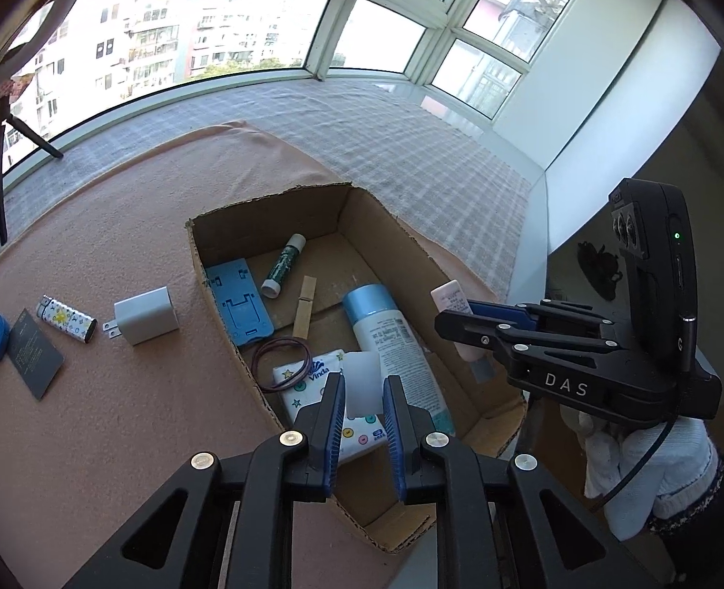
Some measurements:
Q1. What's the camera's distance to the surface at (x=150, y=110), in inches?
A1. 14.6 inches.

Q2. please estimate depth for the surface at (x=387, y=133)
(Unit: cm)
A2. Roughly 56.9 centimeters.

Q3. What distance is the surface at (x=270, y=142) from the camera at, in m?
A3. Around 0.388 meters.

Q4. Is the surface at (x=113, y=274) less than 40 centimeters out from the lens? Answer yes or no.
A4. yes

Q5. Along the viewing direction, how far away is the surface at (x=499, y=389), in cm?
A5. Approximately 22.2 centimeters.

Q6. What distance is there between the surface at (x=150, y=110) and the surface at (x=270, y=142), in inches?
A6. I'd say 11.8 inches.

